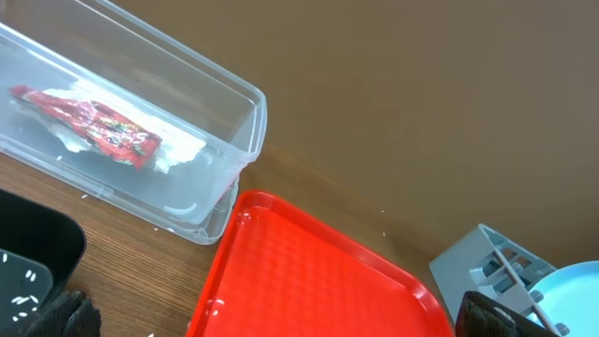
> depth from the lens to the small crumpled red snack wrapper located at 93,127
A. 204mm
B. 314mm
B
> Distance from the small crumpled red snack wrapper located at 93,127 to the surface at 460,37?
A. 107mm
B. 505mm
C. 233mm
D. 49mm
B
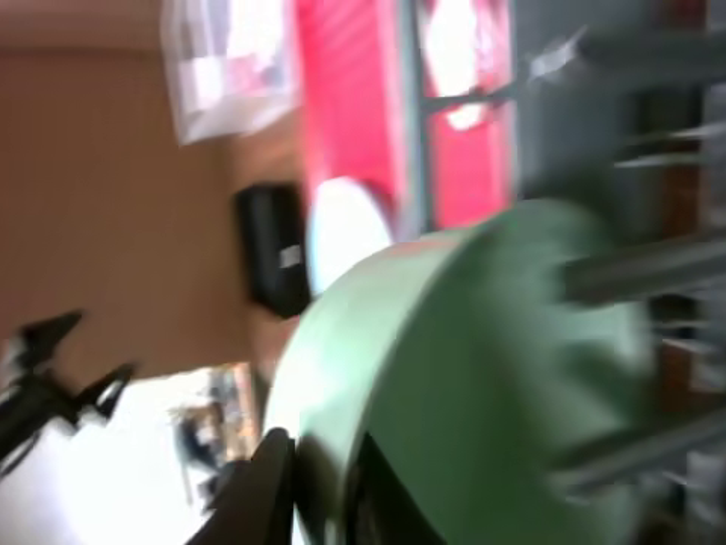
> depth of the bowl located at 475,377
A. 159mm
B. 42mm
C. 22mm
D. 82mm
A
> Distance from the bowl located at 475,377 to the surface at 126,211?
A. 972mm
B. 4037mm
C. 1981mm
A
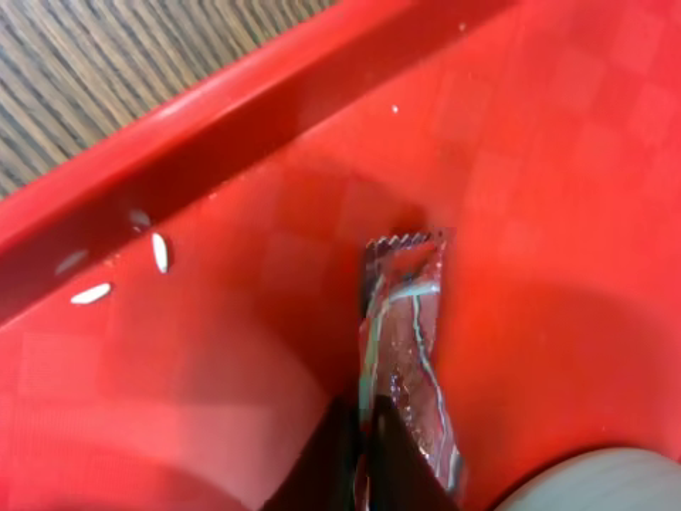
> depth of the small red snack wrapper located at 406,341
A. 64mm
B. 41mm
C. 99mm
C
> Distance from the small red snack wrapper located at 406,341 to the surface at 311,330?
21mm
